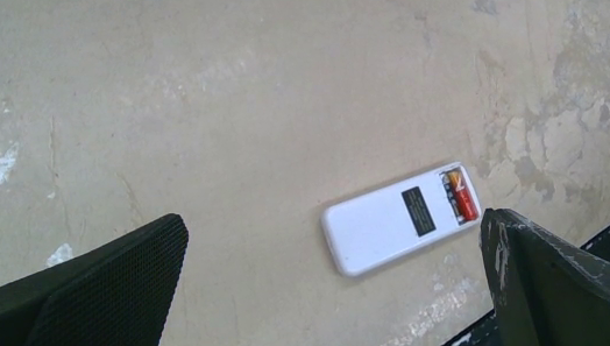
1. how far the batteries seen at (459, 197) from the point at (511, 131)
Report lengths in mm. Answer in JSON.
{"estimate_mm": 97}
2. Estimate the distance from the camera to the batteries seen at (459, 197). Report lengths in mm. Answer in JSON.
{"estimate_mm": 404}
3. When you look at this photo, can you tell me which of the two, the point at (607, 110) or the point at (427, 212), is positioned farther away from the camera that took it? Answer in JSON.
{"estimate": "point at (607, 110)"}
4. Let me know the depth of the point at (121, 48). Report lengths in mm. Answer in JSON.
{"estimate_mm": 377}
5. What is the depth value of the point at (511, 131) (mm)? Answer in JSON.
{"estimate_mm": 446}
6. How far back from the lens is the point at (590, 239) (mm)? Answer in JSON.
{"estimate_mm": 443}
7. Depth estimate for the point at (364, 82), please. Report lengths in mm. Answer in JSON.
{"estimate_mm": 420}
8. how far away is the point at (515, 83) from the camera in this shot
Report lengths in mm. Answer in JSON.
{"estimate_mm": 459}
